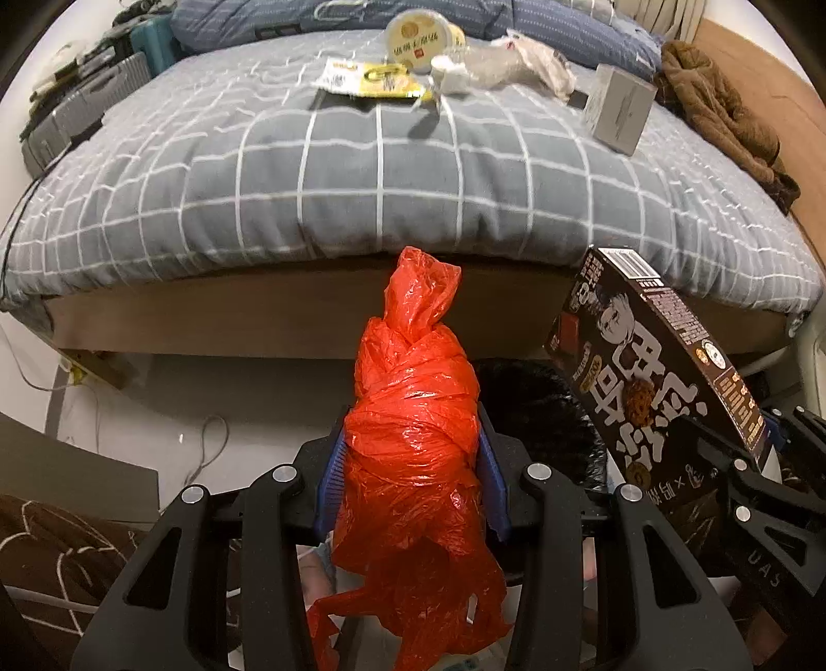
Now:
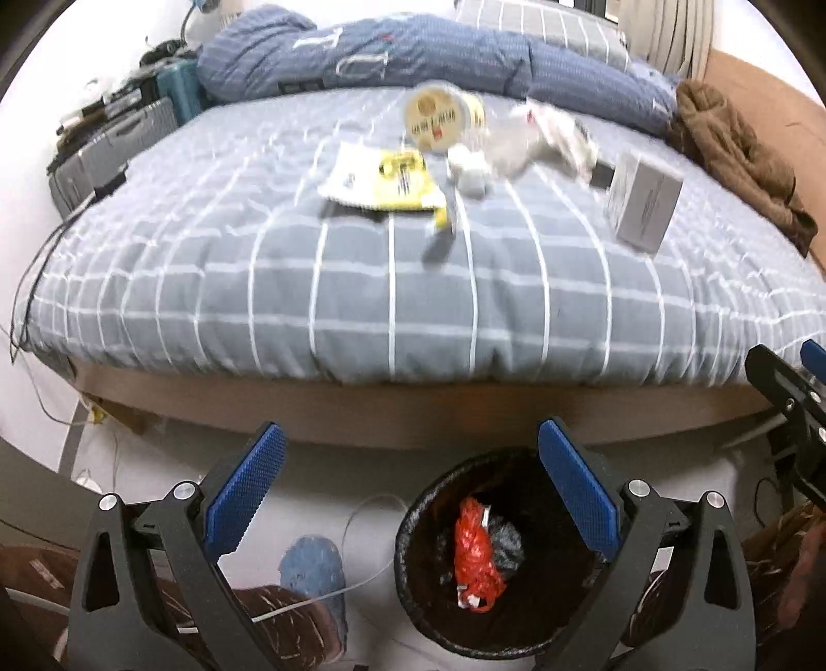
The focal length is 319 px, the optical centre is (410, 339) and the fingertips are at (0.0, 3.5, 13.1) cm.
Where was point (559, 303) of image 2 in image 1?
[541, 178]
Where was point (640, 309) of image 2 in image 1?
[620, 196]
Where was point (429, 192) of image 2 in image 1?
[414, 89]
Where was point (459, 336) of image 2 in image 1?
[446, 200]
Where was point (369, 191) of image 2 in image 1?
[356, 86]
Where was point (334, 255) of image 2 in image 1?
[323, 135]
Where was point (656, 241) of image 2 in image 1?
[632, 145]
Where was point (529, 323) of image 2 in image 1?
[513, 194]
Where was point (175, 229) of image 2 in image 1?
[160, 141]
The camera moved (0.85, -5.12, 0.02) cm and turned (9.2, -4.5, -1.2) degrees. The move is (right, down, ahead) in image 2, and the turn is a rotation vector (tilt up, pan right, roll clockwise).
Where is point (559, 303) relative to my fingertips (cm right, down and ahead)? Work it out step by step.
Match in image 1: (541, 178)
Lens distortion: too large to triangulate
Estimated depth ≈ 18.2 cm
Right of the camera ≈ 9.3 cm
Down from the camera ≈ -2.2 cm
Offset = (right, down, depth) - fingertips = (9.3, -2.2, 18.2) - (0.0, 3.5, 13.1) = (9.3, -5.7, 5.1) cm
Between the fingers? no
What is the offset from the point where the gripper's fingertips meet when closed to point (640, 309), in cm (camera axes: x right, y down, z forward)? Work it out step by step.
Match in image 1: (620, 196)
Lens distortion: too large to triangulate
Estimated depth ≈ 17.8 cm
Right of the camera ≈ 16.0 cm
Down from the camera ≈ -2.1 cm
Offset = (right, down, depth) - fingertips = (16.0, -2.1, 17.8) - (0.0, 3.5, 13.1) = (16.0, -5.6, 4.7) cm
Between the fingers? no
